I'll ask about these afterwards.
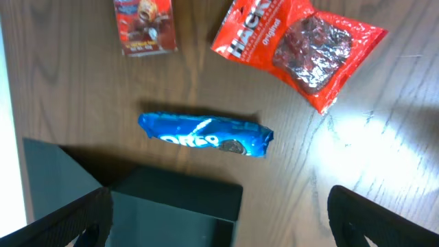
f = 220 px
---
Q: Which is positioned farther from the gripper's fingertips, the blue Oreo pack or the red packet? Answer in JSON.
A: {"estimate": "red packet"}
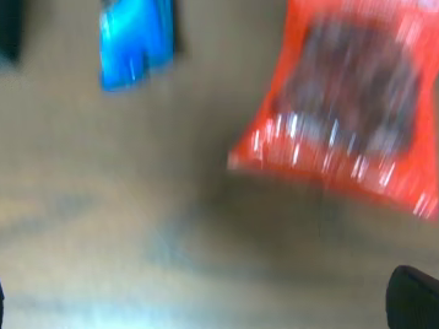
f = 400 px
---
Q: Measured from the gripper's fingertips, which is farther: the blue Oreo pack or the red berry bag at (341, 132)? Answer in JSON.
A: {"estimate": "blue Oreo pack"}
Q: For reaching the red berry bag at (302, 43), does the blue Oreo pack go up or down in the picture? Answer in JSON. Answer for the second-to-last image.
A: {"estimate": "up"}
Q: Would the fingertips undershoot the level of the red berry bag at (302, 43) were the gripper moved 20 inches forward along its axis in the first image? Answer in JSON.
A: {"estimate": false}
